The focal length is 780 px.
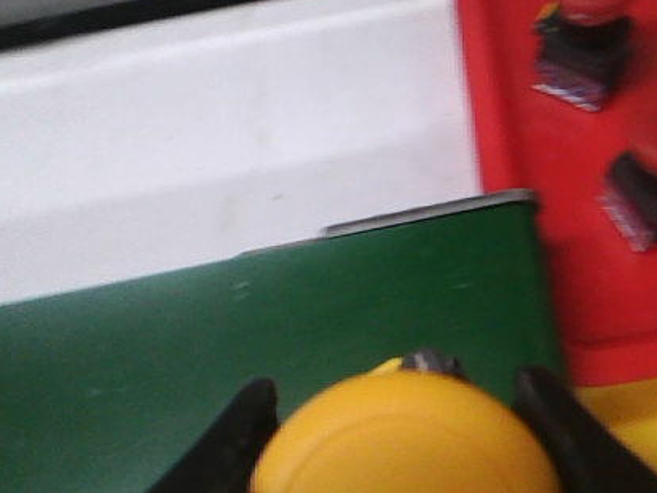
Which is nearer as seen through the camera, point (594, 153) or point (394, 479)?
point (394, 479)

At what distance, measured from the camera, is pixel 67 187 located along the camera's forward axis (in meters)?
0.411

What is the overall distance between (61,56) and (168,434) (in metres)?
0.252

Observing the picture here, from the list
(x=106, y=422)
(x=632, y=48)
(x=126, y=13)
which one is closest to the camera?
(x=106, y=422)

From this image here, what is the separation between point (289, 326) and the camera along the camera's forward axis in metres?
0.280

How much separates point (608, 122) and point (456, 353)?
15.7 cm

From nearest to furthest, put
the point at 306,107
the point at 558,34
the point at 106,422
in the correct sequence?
the point at 106,422 < the point at 558,34 < the point at 306,107

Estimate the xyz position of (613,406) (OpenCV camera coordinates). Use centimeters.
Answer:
(10.8, 6.1, 29.1)

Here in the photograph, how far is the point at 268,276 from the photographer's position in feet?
0.947

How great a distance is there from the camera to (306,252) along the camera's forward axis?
28.8 cm

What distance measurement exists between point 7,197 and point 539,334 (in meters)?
0.288

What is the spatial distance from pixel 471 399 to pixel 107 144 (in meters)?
0.359

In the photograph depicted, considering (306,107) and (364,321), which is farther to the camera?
(306,107)

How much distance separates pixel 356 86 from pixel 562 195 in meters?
0.119

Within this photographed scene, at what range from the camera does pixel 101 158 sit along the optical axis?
41.3cm

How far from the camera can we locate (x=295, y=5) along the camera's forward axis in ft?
1.380

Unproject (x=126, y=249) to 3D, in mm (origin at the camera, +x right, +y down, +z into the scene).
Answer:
(-97, 1, 390)

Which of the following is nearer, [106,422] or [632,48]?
[106,422]

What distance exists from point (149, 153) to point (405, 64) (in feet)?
0.454

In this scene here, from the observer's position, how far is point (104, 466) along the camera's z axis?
27.8 centimetres

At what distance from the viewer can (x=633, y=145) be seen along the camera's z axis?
0.269m

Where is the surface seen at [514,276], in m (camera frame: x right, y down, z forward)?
(0.064, 0.011, 0.266)

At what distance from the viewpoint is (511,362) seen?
0.842ft
